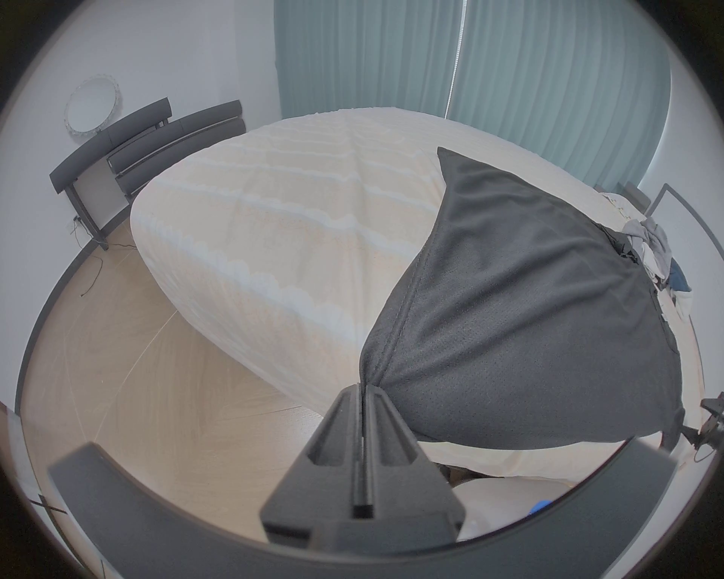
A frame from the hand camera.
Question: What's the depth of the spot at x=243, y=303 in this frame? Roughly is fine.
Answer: Around 13 cm.

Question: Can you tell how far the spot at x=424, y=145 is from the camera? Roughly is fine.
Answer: Around 34 cm.

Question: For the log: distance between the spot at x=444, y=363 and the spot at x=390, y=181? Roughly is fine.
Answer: Around 20 cm.

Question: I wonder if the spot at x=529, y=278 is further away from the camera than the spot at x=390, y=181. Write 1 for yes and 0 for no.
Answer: 0

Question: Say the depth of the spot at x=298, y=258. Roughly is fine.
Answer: Around 13 cm.

